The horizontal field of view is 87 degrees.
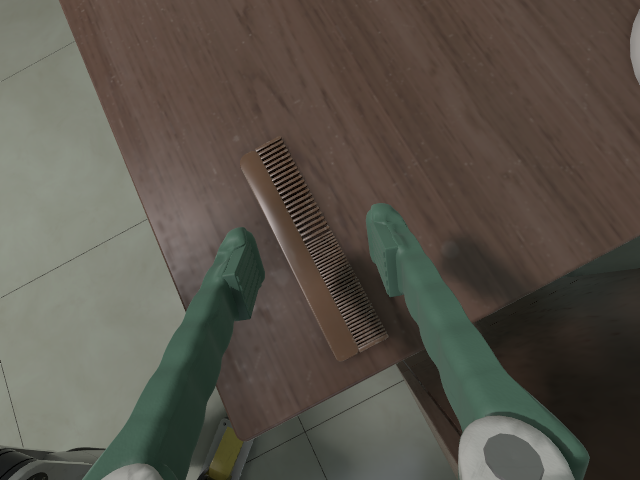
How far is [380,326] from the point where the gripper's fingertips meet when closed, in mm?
93

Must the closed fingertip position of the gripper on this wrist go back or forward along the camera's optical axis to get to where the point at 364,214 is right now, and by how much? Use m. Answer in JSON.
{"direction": "forward", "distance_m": 0.077}

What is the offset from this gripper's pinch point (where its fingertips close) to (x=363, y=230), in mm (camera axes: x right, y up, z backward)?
(36, 10, -74)

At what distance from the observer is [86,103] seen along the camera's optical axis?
1.225m

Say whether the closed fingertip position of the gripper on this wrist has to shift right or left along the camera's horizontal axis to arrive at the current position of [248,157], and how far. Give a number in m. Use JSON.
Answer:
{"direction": "left", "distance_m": 0.054}

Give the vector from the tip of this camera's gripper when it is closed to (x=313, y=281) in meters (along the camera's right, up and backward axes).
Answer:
(-0.001, -0.027, -0.068)

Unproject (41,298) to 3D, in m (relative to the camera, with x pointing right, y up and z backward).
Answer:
(-0.912, -0.192, -1.101)

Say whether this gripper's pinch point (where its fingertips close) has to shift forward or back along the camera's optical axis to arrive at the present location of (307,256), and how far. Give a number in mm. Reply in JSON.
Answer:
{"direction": "forward", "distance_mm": 71}

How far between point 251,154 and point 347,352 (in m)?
0.168

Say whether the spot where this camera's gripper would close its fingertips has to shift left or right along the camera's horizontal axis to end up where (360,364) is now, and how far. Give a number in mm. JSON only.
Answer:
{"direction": "right", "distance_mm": 32}

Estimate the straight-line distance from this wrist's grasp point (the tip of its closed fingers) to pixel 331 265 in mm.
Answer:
75

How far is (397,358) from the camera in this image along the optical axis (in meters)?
0.232

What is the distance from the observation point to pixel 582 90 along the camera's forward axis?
25.2 cm

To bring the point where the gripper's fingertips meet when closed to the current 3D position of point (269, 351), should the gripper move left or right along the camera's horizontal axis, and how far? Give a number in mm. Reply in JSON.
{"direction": "left", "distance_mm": 33}

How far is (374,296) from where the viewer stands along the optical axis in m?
0.241

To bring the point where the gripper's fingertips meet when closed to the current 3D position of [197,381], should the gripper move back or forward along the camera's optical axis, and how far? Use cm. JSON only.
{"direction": "back", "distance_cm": 7.1}

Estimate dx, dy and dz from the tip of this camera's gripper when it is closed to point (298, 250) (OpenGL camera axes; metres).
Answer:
(-0.013, -0.005, -0.073)

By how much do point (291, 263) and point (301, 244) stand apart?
1.6cm

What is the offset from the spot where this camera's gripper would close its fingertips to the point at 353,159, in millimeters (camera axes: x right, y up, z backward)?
(30, 66, -86)

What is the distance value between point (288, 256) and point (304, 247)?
14 mm
